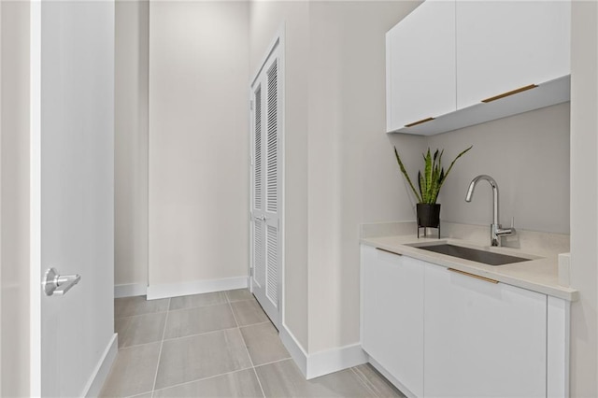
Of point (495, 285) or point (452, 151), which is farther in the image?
point (452, 151)

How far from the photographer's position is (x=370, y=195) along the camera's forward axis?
1.87m

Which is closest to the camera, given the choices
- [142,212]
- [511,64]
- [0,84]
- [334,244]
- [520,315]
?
[0,84]

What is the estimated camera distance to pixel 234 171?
343cm

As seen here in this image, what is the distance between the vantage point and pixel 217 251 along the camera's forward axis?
333 centimetres

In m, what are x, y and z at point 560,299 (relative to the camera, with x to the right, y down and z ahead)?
(0.77, 0.30, 0.87)

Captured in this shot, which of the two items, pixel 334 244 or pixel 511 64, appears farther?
pixel 334 244

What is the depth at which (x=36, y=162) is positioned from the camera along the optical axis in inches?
27.5

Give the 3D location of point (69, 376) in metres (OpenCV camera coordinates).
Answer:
(-0.90, 0.69, 1.16)

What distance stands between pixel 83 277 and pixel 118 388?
730 mm

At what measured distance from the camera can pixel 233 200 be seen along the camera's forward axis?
3.42m

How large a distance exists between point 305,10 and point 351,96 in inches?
22.7

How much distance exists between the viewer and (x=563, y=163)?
137cm

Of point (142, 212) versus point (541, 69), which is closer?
point (541, 69)

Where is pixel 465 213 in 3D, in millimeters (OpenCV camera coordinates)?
(1044, 91, 1843)

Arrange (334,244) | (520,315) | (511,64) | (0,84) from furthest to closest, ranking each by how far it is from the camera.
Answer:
(334,244) > (511,64) > (520,315) > (0,84)

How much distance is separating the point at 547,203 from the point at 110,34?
2614 mm

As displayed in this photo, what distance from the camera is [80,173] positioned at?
4.29ft

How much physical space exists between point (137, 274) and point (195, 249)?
670 mm

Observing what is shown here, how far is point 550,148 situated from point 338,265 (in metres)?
1.23

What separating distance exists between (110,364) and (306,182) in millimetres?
1622

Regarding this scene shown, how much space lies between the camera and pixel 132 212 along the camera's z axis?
3199 millimetres

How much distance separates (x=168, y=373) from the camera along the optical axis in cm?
177
